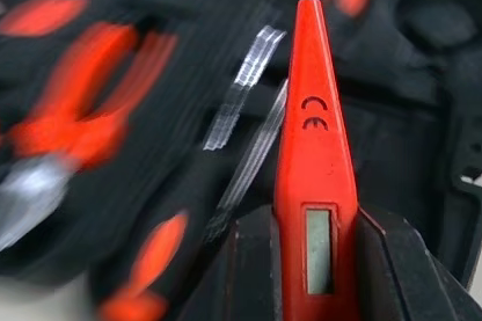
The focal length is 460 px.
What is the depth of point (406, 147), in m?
0.20
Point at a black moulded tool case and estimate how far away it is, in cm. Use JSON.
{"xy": [422, 59], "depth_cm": 22.5}
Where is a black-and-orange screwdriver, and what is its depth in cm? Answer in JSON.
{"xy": [316, 208], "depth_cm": 8.8}
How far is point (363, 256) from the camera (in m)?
0.08
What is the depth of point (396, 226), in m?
0.08
